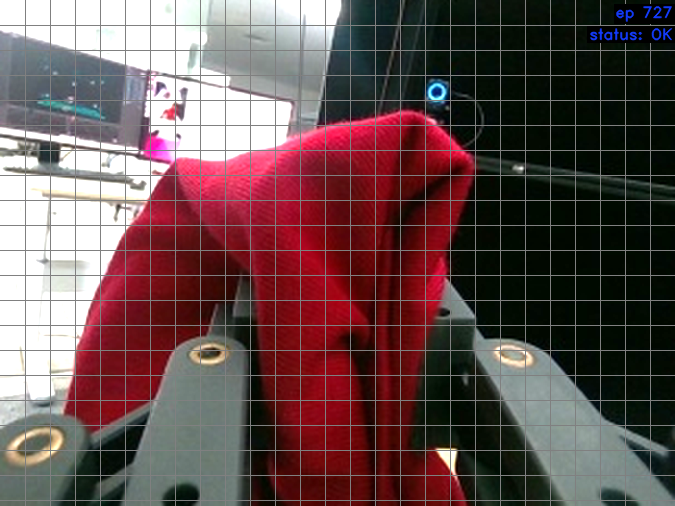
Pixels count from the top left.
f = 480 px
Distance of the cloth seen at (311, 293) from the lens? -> approximately 7.4 centimetres
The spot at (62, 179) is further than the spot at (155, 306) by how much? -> approximately 141.8 centimetres
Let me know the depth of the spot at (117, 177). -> approximately 171.4 centimetres
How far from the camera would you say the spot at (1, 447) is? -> approximately 5.3 centimetres
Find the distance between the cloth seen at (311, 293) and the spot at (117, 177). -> approximately 185.7 centimetres
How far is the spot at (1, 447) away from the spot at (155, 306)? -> approximately 5.9 centimetres
